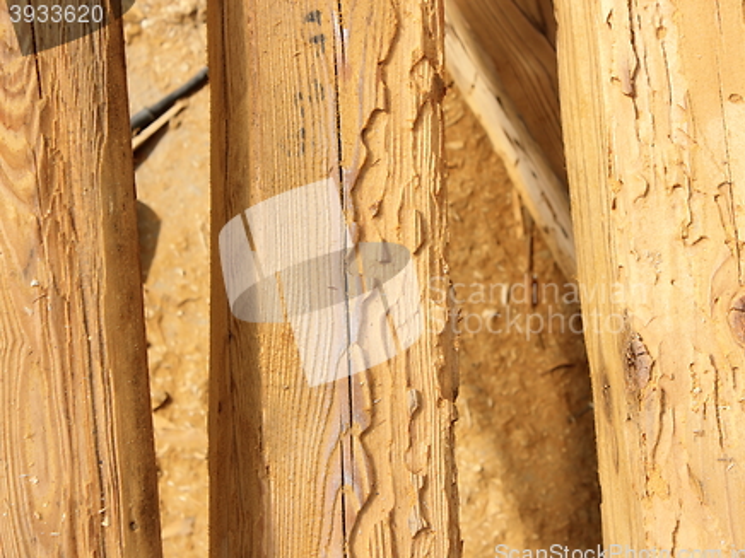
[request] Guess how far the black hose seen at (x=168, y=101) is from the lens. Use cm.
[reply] Maybe 105 centimeters.
